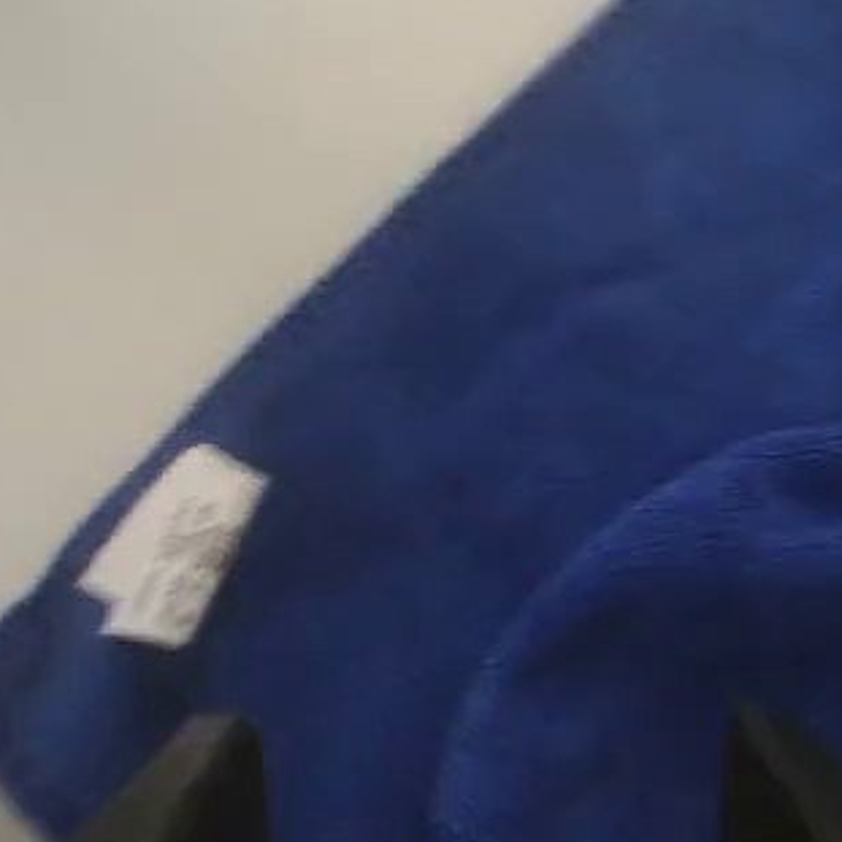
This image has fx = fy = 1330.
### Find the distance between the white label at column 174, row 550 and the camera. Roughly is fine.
The depth is 20 centimetres.

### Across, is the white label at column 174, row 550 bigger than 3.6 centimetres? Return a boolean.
False

